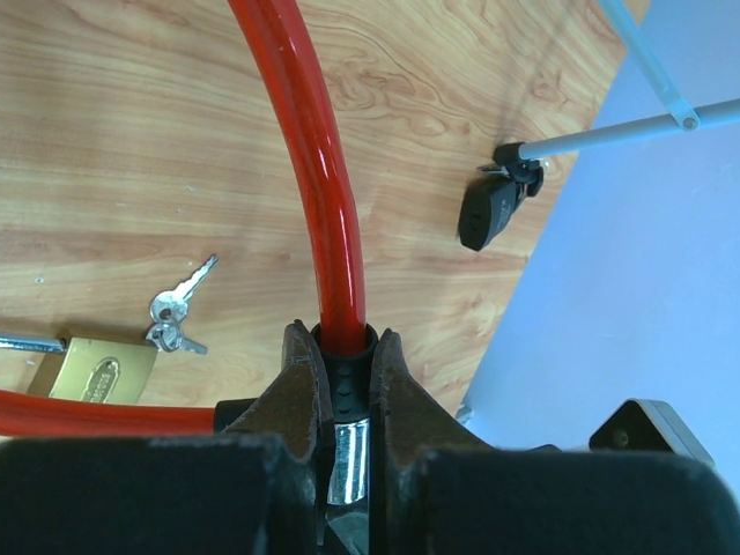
[request] What is the depth value of pixel (249, 239)?
[reply] 27.5 centimeters
[request] Pixel (598, 280) — depth?
[reply] 63.9 centimeters
[request] From this vantage point, how far off is pixel (712, 31)?
[reply] 55.8 centimeters
[request] Please compute the straight-line distance between pixel (688, 294) and pixel (598, 280).
[reply] 9.8 centimeters
[request] Could you estimate how far pixel (688, 294) is from the camera?
[reply] 58.3 centimeters
[request] Find the depth of pixel (552, 184).
[reply] 56.9 centimeters
[request] What is the depth value of pixel (175, 104)?
[reply] 21.0 centimeters
